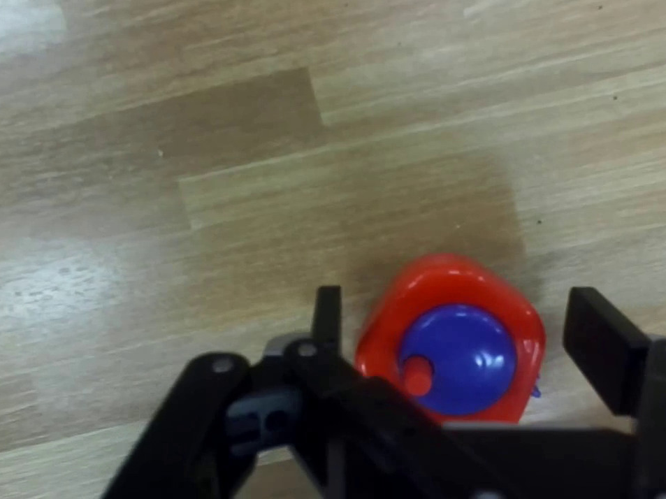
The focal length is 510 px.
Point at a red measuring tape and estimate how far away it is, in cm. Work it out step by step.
Pixel: (465, 346)
Opposite edges: (383, 295), (533, 390)
Span in the image = √((533 − 383)² + (390 − 295)²) = 178 px
Physical span ≈ 5.5 cm
Distance from the camera = focal length × physical span ÷ span in the image = 510 × 5.5 ÷ 178 = 15.8 cm
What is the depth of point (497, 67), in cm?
17.2
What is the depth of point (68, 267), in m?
0.176
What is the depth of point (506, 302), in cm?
15.4
